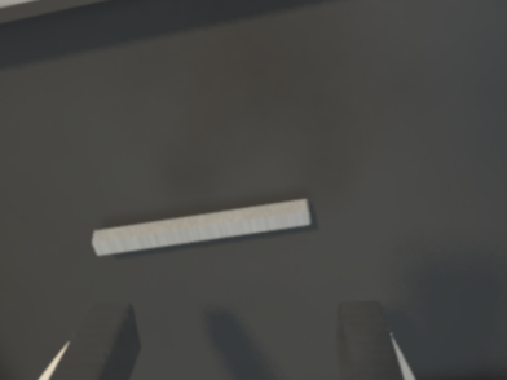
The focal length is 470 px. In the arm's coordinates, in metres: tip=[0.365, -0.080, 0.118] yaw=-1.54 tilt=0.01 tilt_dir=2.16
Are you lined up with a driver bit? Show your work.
Driver bit: pixel (202, 228)
Going straight down, the gripper lands at: (249, 234)
Error right in the picture ≈ -0.013 m
Error up in the picture ≈ 0.006 m
Picture right, in the arm's axes = (cos(yaw), sin(yaw)) = (cos(-1.54), sin(-1.54)) = (0.031, -1.000)
Picture up, in the arm's axes = (-sin(yaw), cos(yaw)) = (1.000, 0.031)
Move = error right × picture right + error up × picture up = -0.013 × (0.031, -1.000) + 0.006 × (1.000, 0.031) = (0.006, 0.013) m
New position = tip + move = (0.365, -0.080) + (0.006, 0.013) = (0.371, -0.067) m
Length of the move = √(0.006² + 0.013²) = 0.014 m
Lined up (within 0.02 m)? 0.014 < 0.02, so yes
